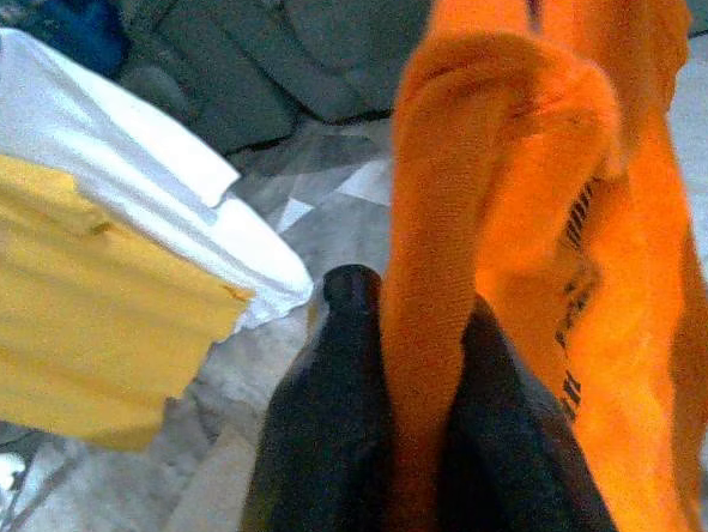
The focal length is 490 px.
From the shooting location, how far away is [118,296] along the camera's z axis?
0.866 m

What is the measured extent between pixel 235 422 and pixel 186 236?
0.426 m

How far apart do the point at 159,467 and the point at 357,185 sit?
0.804 meters

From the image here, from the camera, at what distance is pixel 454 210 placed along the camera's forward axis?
6.3 centimetres

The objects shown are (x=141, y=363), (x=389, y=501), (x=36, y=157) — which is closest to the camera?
(x=389, y=501)

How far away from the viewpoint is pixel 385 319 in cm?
6.3

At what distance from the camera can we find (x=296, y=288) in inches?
42.32

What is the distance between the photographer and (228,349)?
1166 mm

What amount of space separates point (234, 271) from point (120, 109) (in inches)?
13.94

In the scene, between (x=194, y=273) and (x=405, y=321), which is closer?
(x=405, y=321)

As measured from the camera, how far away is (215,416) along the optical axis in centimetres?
108.9

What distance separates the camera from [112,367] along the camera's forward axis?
91.9cm

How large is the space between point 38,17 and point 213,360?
0.844m

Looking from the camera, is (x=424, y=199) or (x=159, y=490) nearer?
(x=424, y=199)

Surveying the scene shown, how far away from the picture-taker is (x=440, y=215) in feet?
0.206

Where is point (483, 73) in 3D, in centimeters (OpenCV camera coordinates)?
(1.9, -2.8, 7.0)

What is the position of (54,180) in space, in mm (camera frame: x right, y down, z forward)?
(-442, -126, 722)

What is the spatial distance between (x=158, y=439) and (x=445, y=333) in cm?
125.3

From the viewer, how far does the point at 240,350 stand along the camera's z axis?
1.143 metres

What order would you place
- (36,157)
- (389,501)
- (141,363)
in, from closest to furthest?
(389,501) < (36,157) < (141,363)

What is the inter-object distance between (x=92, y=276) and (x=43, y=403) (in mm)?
260

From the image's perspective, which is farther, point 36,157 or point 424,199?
point 36,157

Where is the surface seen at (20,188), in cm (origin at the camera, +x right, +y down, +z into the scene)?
(-48.2, -11.2, 70.9)
